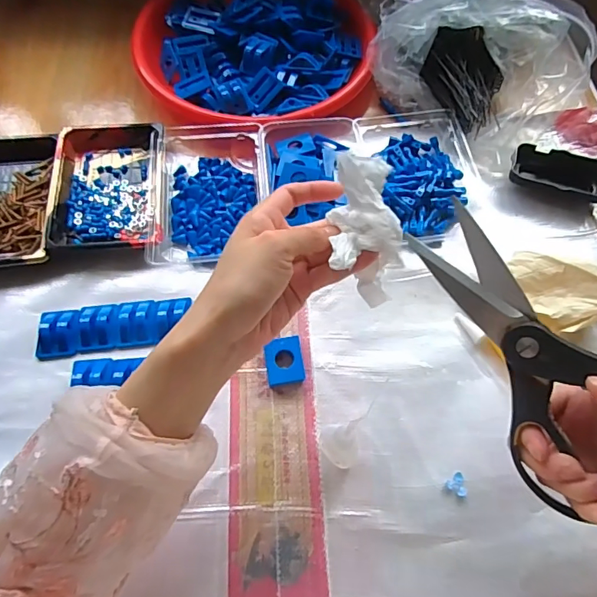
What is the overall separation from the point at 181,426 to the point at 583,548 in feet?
1.080

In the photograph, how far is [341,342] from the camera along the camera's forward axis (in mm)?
446

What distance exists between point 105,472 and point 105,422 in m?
0.026

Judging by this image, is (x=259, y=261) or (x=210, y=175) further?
(x=210, y=175)

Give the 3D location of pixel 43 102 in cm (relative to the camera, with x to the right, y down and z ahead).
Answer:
(-31.2, -24.3, 58.5)

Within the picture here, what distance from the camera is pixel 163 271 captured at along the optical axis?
478mm

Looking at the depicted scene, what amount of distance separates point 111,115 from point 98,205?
13.8 centimetres

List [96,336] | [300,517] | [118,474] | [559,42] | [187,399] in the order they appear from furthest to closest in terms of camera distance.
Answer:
1. [559,42]
2. [96,336]
3. [300,517]
4. [187,399]
5. [118,474]

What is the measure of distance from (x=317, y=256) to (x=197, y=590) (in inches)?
10.29

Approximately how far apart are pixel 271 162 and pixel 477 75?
279mm

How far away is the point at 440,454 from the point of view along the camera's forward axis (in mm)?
400

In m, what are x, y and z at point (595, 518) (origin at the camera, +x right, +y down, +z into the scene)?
(0.182, 0.134, 0.283)

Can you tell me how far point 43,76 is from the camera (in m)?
0.606

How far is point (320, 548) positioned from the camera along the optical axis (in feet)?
1.221

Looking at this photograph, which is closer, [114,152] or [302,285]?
[302,285]

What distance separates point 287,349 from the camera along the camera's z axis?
43.2cm

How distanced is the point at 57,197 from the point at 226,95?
0.214m

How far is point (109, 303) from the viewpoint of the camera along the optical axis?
464 millimetres

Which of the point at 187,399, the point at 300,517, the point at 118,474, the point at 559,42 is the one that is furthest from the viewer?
the point at 559,42

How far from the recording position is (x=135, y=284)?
0.473 m

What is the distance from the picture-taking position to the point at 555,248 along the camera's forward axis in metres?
0.498

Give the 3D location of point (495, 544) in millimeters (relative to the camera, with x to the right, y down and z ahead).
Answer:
(154, 191, 367)

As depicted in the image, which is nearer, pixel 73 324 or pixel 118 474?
pixel 118 474
